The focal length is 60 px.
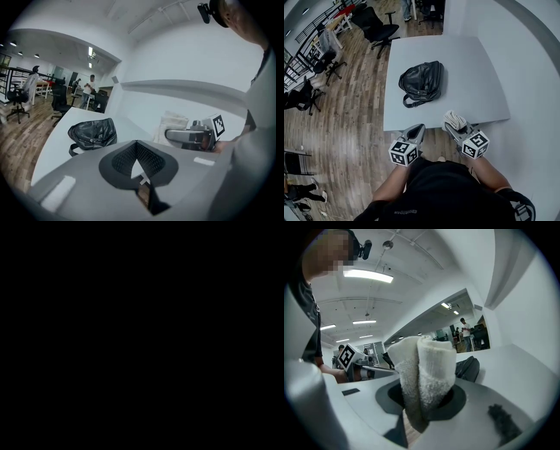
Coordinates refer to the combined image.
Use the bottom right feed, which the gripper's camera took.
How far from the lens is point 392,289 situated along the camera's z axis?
6.859 feet

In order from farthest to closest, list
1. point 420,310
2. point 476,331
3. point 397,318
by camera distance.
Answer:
1. point 397,318
2. point 420,310
3. point 476,331

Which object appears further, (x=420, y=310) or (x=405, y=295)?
(x=405, y=295)

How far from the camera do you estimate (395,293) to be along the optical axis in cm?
242.8

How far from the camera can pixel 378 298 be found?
2.238 metres

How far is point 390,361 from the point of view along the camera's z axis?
2.083 m

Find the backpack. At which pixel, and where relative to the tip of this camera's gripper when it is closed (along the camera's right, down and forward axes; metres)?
(468,367), offset (0.267, 0.103, 0.207)

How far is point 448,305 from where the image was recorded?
3.661 metres

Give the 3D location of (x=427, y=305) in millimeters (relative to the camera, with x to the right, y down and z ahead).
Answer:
(153, -1249, 2156)

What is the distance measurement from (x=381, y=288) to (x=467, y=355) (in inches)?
129.97

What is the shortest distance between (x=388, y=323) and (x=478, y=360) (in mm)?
5746

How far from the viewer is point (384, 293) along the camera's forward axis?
85.45 inches

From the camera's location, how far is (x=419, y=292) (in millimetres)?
2281

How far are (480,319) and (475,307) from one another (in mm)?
1805

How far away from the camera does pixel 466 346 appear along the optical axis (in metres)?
2.773

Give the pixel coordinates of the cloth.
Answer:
(424, 362)

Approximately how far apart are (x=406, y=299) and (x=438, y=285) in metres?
1.748

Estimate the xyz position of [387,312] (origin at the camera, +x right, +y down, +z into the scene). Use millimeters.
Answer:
(-2438, -1930, 3952)

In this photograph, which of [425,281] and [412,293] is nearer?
[425,281]
